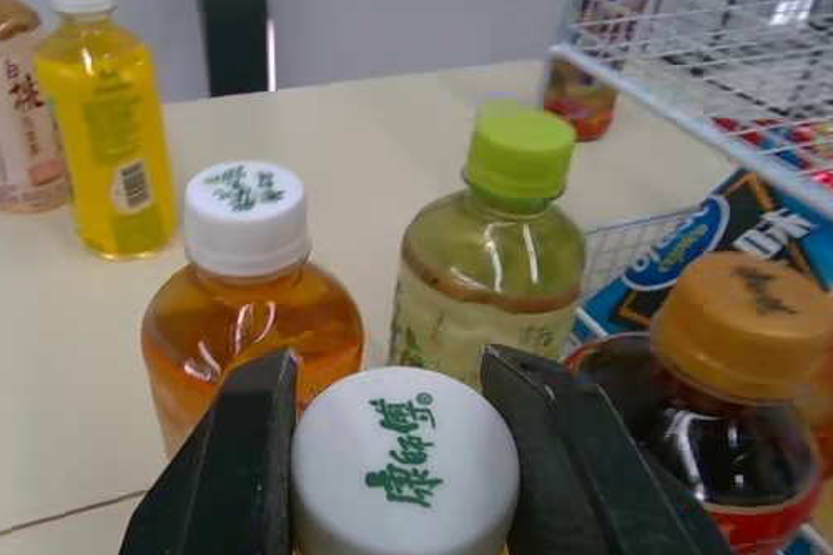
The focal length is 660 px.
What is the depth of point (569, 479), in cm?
6.8
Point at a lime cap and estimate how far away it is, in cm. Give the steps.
Position in the image: (521, 147)
Edge pixels: (470, 142), (567, 164)
Span in the image = √((567 − 470)² + (164 − 142)²) = 99 px
True span ≈ 2.8 cm
Distance = focal length × true span / span in the image = 660 × 2.8 / 99 = 18.7 cm
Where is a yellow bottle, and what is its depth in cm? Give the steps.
Position in the image: (92, 67)
Edge pixels: (56, 123), (156, 97)
Span in the image = √((156 − 56)² + (123 − 97)²) = 103 px
True span ≈ 5.3 cm
Distance = focal length × true span / span in the image = 660 × 5.3 / 103 = 34.0 cm
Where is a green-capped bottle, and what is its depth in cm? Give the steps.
Position in the image: (491, 253)
Edge pixels: (406, 229), (585, 259)
Span in the image = √((585 − 406)² + (259 − 229)²) = 181 px
True span ≈ 5.7 cm
Distance = focal length × true span / span in the image = 660 × 5.7 / 181 = 20.8 cm
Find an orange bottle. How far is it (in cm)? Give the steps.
Position in the image: (251, 296)
Edge pixels: (142, 329), (315, 264)
Span in the image = √((315 − 142)² + (329 − 264)²) = 185 px
True span ≈ 5.1 cm
Distance = focal length × true span / span in the image = 660 × 5.1 / 185 = 18.2 cm
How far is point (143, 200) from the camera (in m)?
0.38
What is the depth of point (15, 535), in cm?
25.1
